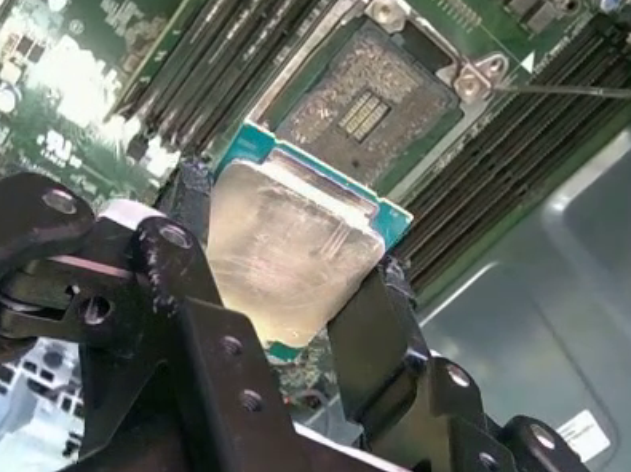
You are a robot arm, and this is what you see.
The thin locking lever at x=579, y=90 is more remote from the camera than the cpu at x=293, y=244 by 124 mm.
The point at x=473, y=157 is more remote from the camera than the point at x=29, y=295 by 182 mm.
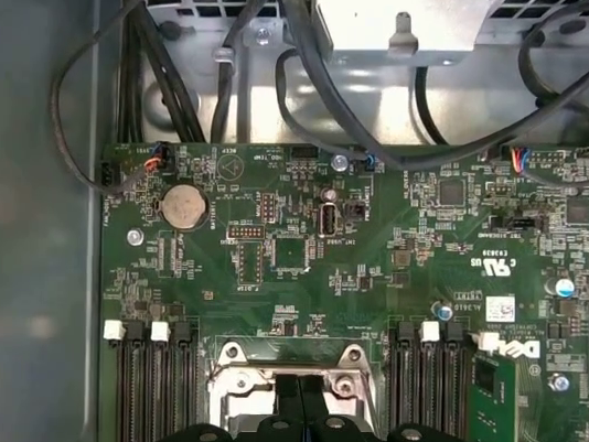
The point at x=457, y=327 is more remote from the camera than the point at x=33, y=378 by 32 mm.
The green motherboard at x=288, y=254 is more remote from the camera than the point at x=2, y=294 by 69 mm.
